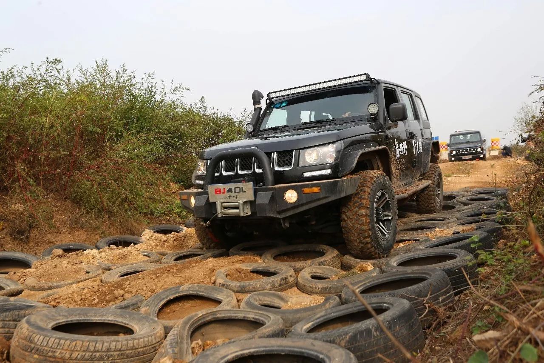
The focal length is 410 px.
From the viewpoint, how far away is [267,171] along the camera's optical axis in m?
3.88

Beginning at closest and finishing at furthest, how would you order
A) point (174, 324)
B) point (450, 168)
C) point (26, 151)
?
point (174, 324)
point (26, 151)
point (450, 168)

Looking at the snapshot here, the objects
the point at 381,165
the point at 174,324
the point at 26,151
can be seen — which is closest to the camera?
the point at 174,324

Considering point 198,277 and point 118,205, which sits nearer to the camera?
point 198,277

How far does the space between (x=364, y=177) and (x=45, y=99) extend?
229 inches

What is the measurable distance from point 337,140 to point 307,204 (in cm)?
68

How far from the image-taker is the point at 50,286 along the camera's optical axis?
4191mm

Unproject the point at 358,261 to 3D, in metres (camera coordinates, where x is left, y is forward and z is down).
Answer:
(-0.85, 4.01, 0.78)

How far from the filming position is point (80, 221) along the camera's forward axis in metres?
6.89

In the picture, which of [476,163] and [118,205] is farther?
[476,163]

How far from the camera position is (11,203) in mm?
6367

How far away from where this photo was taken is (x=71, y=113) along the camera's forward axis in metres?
7.21

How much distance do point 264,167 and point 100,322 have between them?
6.28 ft

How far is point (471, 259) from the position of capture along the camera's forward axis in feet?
10.6

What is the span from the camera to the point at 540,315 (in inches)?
54.5

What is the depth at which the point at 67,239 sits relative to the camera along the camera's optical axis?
6.52 m

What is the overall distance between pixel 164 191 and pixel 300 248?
4.92 metres

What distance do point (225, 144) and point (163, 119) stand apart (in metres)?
5.54

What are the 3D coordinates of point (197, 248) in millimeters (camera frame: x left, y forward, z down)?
(984, 5391, 880)

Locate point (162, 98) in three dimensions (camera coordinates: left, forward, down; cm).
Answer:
(270, 1012, -205)

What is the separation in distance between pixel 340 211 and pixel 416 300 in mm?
1520

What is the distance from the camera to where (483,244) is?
371 centimetres

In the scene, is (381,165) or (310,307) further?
(381,165)
